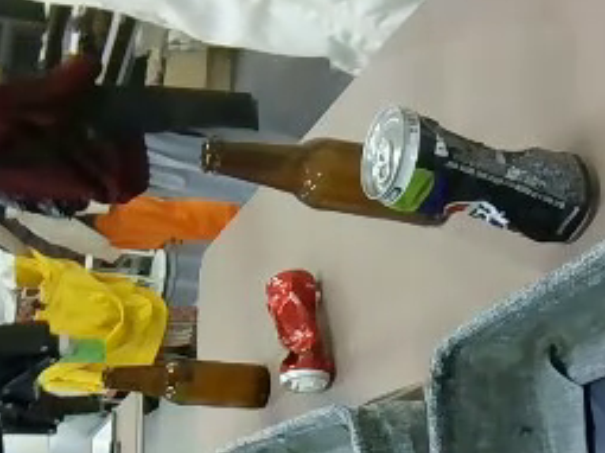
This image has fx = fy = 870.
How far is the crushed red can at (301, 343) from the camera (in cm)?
89.2
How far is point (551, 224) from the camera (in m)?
0.485
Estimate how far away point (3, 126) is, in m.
1.975
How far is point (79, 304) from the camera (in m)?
2.755
